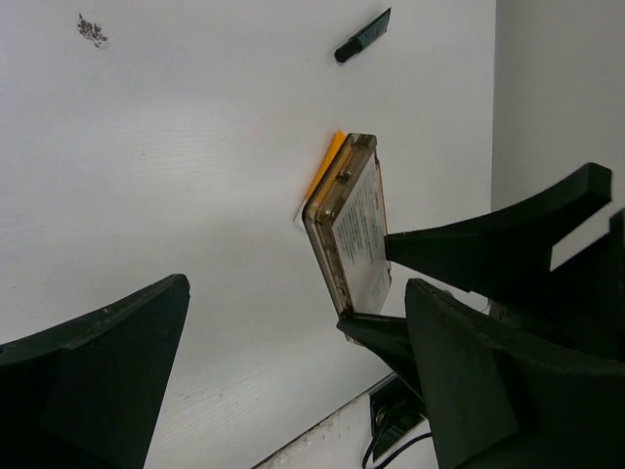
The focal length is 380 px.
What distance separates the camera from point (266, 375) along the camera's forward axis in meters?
0.413

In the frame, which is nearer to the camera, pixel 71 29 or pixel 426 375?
pixel 426 375

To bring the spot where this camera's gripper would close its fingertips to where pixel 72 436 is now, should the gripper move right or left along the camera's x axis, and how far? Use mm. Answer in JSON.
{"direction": "left", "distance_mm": 43}

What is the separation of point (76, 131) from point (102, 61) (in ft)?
0.180

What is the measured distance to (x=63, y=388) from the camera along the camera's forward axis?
2.95 inches

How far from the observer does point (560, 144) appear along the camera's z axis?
2.102ft

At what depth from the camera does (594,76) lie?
0.583 metres

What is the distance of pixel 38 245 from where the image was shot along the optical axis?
0.871ft

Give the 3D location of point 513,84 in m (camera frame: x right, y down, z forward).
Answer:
(0.364, -0.277, 0.671)

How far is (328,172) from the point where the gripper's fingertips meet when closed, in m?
0.046

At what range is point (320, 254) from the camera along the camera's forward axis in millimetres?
158

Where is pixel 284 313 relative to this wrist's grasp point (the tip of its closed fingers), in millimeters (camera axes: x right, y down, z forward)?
(-21, 62, 269)

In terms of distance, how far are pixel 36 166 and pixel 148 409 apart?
22.4 centimetres

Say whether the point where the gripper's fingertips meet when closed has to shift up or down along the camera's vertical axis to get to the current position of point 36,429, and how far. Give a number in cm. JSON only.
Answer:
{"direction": "down", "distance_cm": 1.7}

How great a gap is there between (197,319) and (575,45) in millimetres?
685

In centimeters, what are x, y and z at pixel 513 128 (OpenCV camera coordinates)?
(37.4, -20.5, 69.1)

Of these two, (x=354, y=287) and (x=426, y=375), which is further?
(x=354, y=287)

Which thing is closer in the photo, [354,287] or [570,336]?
[570,336]

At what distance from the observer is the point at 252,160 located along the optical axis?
0.366 m

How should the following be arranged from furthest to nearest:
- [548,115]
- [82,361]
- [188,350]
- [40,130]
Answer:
[548,115]
[188,350]
[40,130]
[82,361]

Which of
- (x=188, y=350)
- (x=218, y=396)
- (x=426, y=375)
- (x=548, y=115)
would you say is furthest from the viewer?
(x=548, y=115)

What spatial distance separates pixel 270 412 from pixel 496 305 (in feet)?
0.979

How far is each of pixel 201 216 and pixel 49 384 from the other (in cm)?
27.8

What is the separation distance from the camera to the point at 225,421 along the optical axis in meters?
0.388

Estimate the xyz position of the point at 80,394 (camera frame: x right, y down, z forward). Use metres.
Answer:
(-0.049, 0.033, 0.080)

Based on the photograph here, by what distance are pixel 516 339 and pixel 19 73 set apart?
1.029 ft

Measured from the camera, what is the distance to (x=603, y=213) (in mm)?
621
